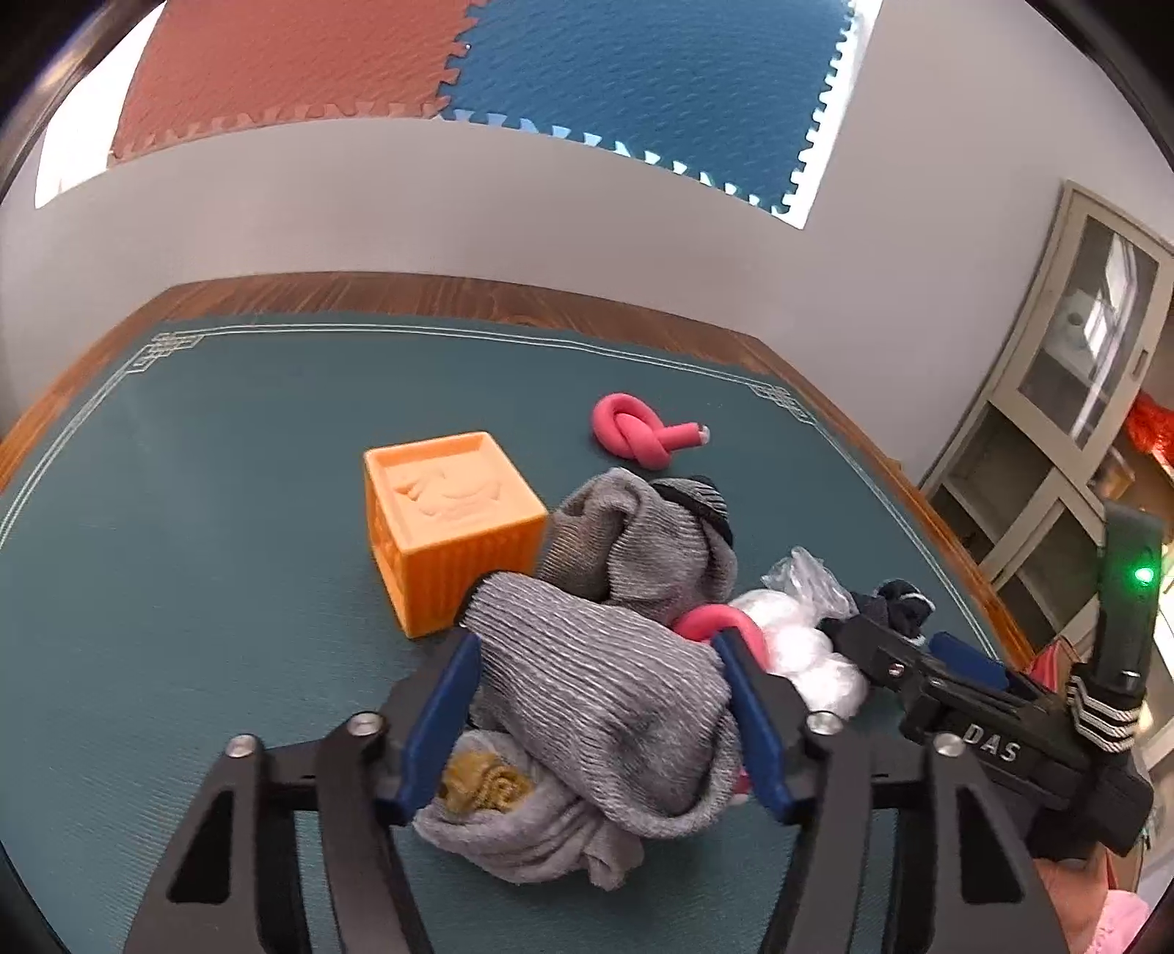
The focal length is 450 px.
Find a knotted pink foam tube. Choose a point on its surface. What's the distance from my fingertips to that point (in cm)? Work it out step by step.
Where the fingertips would meet: pixel (592, 633), depth ≈ 13.1 cm
Knotted pink foam tube: pixel (643, 437), depth ≈ 27.7 cm
Forward = object depth - fingertip depth = 27.7 - 13.1 = 14.6 cm
Right of the fingertips ≈ 3.2 cm
Down from the fingertips ≈ -8.3 cm
Distance = √(forward² + right² + down²) = √(14.6² + 3.2² + (-8.3)²) = 17.1 cm
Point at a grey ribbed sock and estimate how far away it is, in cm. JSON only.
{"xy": [602, 683], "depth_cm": 9.7}
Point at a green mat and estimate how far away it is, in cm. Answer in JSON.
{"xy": [220, 475], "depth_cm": 18.6}
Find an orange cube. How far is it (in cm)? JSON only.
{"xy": [450, 525], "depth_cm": 14.3}
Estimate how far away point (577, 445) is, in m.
0.29
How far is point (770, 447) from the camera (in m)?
0.38
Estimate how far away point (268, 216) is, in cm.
38.5
